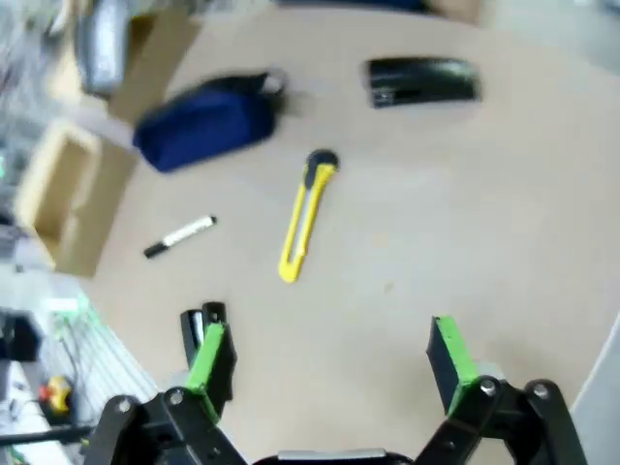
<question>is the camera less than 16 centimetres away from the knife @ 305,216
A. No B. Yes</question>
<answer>A</answer>
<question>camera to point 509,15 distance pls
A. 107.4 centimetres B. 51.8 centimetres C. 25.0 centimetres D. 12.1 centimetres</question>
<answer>A</answer>
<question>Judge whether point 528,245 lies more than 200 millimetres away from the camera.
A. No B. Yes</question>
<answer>B</answer>
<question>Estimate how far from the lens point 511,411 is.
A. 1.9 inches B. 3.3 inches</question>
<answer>B</answer>
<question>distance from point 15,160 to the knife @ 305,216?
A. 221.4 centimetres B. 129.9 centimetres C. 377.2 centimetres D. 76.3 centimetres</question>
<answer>A</answer>
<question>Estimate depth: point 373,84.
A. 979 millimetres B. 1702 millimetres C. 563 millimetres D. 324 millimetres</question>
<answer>D</answer>
